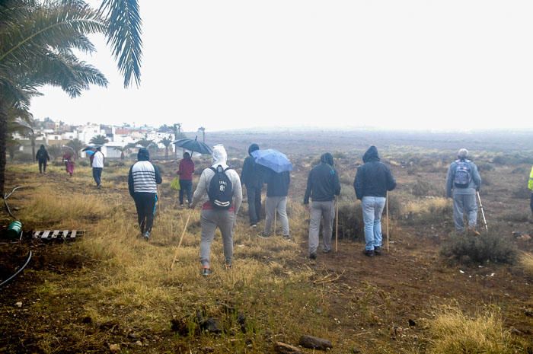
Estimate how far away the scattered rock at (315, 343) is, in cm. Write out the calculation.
Edge pixels: (299, 340), (332, 346)
Actual span: about 34.0 cm
Span in the image = sqrt((332 - 299)^2 + (346 - 340)^2) = 34 px
Focal length: about 420 px
Depth = focal length * actual span / span in the image = 420 * 34.0 / 34 = 420.0 cm
